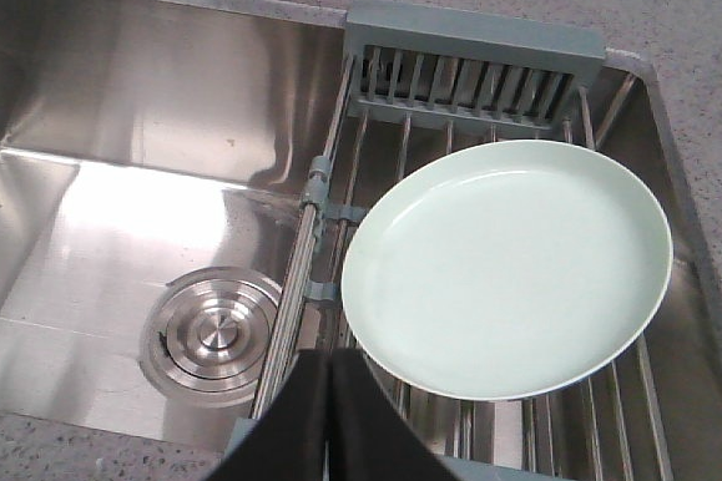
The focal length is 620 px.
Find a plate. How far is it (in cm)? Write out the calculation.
Location: (508, 273)
Edge pixels: (345, 311), (669, 230)
Apparent size = sqrt((669 - 345)^2 + (311 - 230)^2) = 334 px
Physical size ≈ 18.1 cm
Depth = focal length * physical size / apparent size = 620 * 18.1 / 334 = 33.6 cm
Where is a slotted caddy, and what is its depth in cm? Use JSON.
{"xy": [470, 29], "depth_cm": 46.9}
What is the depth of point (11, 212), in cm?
60.3
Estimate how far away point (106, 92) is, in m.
0.576
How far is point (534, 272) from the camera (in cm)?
36.7
